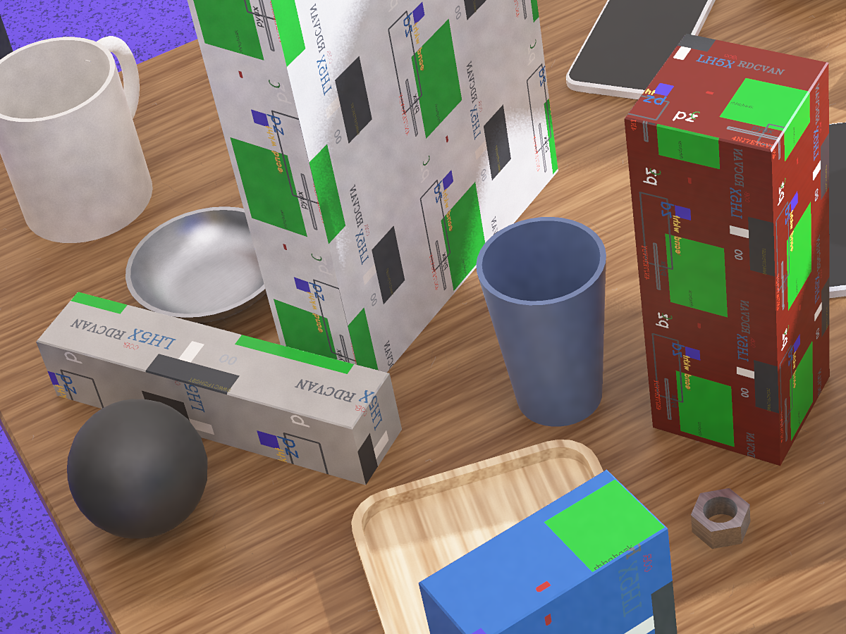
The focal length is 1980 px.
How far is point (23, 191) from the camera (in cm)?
121.2
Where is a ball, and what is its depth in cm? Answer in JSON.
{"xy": [137, 468], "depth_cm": 99.4}
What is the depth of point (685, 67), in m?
0.924
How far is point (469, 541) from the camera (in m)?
1.006
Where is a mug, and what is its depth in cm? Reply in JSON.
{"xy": [77, 148], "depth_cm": 118.0}
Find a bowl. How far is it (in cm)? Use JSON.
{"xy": [197, 266], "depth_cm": 118.8}
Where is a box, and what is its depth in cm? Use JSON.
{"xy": [733, 242], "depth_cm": 92.3}
